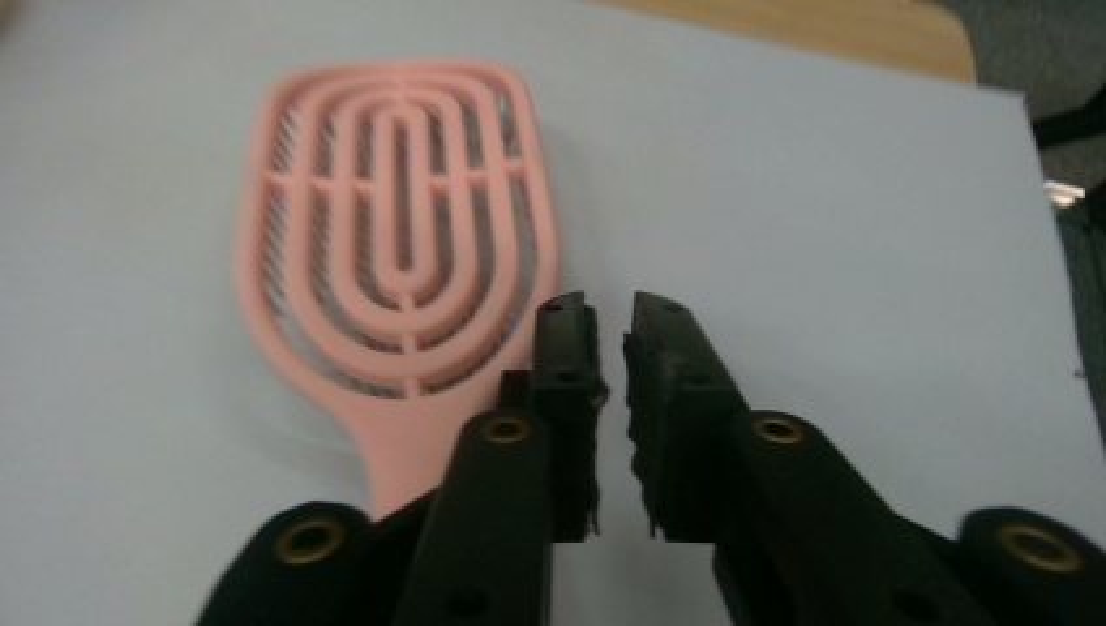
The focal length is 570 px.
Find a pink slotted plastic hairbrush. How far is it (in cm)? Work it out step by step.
Location: (397, 269)
Edges: (238, 288), (554, 288)
Span in the image = 554 - 238 = 316 px
Actual span ≈ 6.9 cm
Depth = focal length × actual span / span in the image = 570 × 6.9 / 316 = 12.4 cm
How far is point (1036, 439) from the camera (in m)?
0.153
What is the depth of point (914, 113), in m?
0.216
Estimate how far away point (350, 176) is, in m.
0.142
